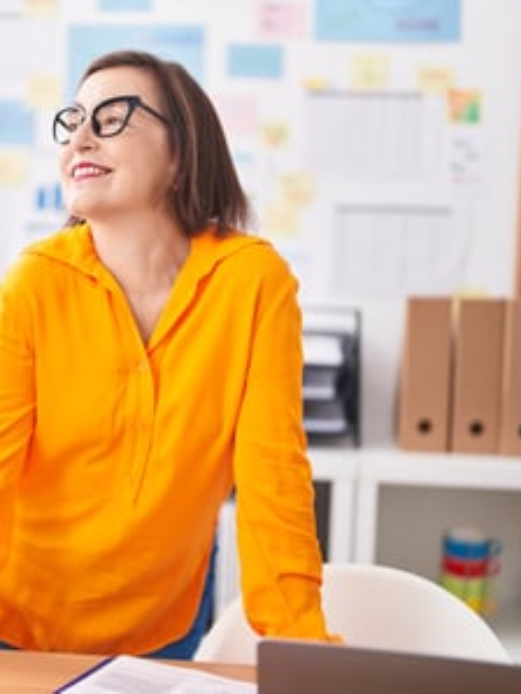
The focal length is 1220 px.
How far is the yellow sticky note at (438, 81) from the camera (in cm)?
276.2
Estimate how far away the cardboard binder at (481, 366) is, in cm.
252.1
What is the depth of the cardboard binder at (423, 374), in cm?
254.7
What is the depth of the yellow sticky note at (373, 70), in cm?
277.5
